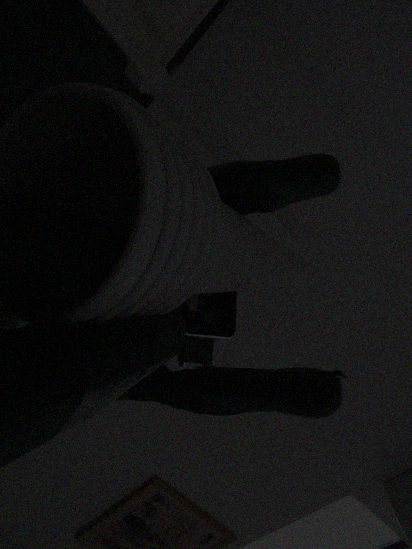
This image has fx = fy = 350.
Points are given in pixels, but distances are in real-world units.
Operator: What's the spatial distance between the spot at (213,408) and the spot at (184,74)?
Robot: 76.8 cm
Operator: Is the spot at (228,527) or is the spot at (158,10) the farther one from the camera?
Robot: the spot at (228,527)
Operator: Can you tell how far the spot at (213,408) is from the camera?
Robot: 13.4 cm
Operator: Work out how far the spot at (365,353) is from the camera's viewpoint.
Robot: 86.2 cm
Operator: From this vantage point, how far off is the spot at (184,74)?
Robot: 73.2 cm
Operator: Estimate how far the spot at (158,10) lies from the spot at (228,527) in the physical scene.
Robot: 143.3 cm
